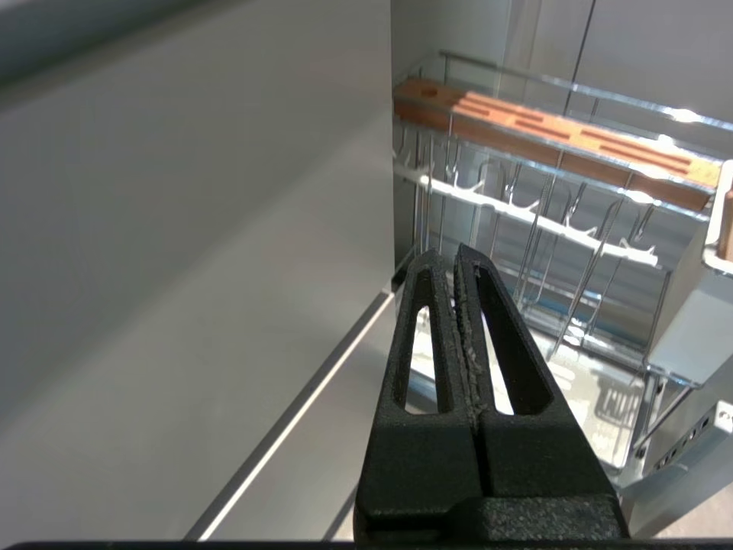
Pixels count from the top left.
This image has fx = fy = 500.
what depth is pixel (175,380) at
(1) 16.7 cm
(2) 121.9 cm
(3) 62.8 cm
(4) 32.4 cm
4
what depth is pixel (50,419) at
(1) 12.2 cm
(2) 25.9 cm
2
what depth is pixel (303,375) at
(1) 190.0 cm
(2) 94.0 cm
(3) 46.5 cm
3
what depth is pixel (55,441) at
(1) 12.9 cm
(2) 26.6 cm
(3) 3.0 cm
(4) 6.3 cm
2
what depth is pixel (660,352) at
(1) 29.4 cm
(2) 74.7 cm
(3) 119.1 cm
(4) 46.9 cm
4
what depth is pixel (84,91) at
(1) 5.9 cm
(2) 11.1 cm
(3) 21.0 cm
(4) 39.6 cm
3
